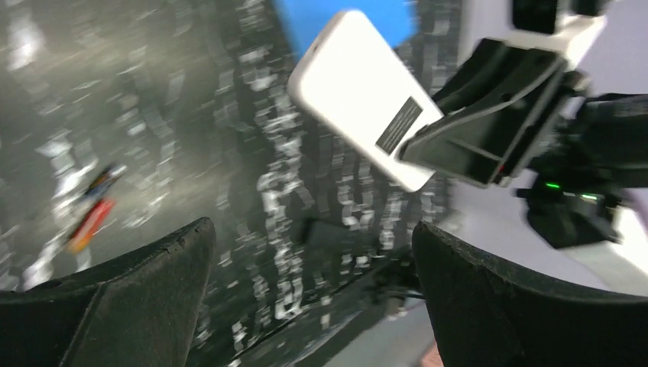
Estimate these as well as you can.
**Question:** How close are the fingertips to the remote at pixel column 359, row 92, distance-wise in metres? No need to be exact. Leave out the unit.
**Answer:** 0.08

**Question:** I want to know the distance between the gripper fingertips and the batteries at pixel column 94, row 213. Answer in metres. No need to be exact. Leave out the unit.
**Answer:** 0.21

